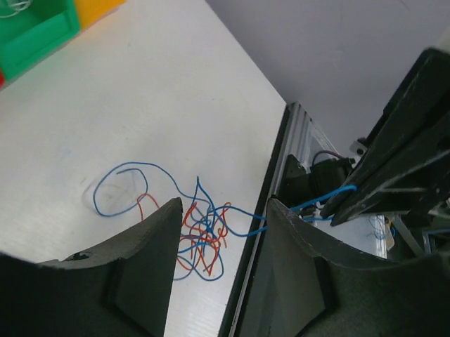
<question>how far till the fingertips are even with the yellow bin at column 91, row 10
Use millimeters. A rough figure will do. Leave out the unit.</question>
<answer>298</answer>
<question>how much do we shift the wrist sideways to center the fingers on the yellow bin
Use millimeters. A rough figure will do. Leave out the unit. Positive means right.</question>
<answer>-170</answer>
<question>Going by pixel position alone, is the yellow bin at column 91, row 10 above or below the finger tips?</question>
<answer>above</answer>
